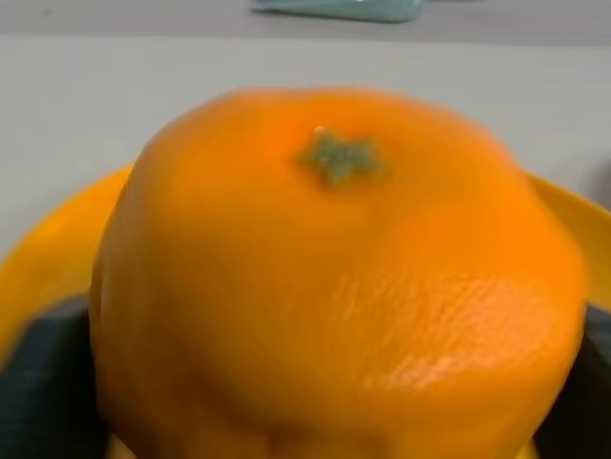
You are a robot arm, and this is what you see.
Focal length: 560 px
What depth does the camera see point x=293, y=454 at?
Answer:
About 60 mm.
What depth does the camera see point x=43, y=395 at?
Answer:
About 61 mm.
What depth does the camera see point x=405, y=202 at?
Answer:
About 70 mm.
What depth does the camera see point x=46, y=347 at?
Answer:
About 67 mm.
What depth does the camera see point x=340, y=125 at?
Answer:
About 79 mm.
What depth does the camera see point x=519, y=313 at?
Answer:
About 65 mm.
